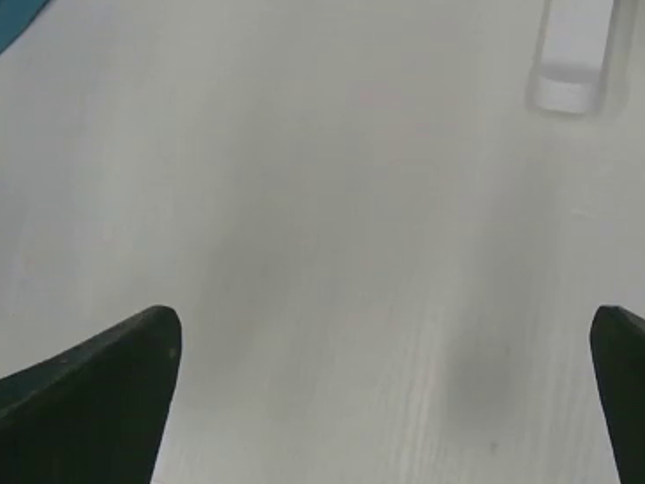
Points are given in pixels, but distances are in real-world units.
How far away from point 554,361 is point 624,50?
0.156 metres

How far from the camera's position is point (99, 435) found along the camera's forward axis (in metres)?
0.114

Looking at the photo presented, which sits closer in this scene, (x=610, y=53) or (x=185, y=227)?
(x=610, y=53)

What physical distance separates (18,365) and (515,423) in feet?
0.892

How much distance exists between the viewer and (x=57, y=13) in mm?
436

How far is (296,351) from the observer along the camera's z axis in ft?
1.153

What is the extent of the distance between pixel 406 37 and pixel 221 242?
0.478 ft

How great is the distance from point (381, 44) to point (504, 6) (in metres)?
0.067

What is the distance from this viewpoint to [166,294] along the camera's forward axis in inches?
14.95

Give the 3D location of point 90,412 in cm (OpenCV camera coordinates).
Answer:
(-3.5, 2.6, 11.1)

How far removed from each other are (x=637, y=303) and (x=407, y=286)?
10.8cm

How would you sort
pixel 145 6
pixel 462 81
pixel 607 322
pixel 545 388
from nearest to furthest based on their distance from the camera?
pixel 607 322 → pixel 545 388 → pixel 462 81 → pixel 145 6

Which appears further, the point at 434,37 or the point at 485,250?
the point at 434,37

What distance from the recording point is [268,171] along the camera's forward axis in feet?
1.223

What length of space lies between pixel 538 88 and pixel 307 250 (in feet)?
0.458

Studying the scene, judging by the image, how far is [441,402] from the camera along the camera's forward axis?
32.5 centimetres

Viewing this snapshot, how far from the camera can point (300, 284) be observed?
1.170 feet

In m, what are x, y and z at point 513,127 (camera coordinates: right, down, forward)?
(0.095, -0.057, 0.334)

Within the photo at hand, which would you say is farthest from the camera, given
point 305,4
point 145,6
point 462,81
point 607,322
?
point 145,6

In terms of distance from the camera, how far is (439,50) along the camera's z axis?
353mm

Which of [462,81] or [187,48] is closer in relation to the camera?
[462,81]

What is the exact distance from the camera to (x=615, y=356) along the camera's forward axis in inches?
5.15

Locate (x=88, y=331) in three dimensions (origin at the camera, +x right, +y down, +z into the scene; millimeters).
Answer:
(-126, 49, 392)
